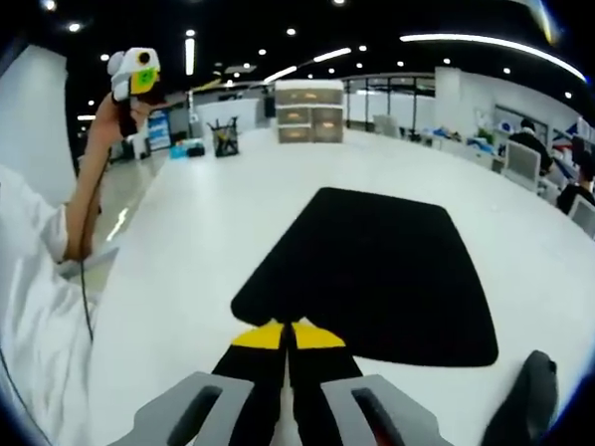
How far is the spot at (313, 238) from me, looking through this camera, in inches? No need to be exact. Answer: 8
How far is the spot at (403, 125) from me, looking through this camera, in inches? No need to be exact. Answer: 199
How far is the spot at (328, 342) from me, looking through this camera, in inches? No need to be exact. Answer: 3
